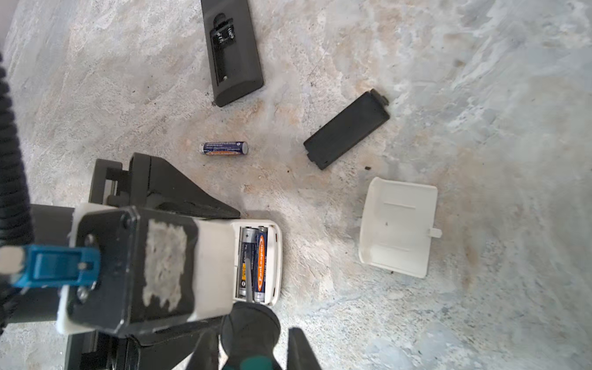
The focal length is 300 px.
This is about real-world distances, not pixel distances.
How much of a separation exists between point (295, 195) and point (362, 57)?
10.3 cm

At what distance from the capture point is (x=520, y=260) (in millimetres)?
170

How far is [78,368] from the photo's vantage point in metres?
0.124

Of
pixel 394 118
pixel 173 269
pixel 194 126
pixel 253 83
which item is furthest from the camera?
pixel 194 126

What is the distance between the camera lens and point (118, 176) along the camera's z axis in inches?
5.86

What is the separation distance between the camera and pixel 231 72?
0.776 ft

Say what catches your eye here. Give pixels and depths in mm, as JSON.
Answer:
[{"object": "black cover", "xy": [345, 134], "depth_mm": 208}, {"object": "white cover", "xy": [398, 232], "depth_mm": 188}, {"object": "black remote", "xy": [226, 17], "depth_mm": 247}, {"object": "loose battery", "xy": [224, 148], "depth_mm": 231}]

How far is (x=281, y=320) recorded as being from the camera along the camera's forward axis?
20.2 cm

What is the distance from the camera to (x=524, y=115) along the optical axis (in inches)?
7.12

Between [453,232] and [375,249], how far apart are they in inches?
1.63

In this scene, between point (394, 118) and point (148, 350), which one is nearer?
point (148, 350)

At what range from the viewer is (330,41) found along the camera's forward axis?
22.8 centimetres

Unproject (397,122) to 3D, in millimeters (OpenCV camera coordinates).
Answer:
(62, -37, 201)

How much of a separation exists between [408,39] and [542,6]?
0.210 feet

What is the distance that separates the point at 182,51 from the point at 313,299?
247mm

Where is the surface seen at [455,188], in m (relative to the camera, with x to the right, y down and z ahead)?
(0.087, 0.002, 0.184)

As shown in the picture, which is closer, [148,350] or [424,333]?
[148,350]

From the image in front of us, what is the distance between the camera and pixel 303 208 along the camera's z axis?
0.691ft
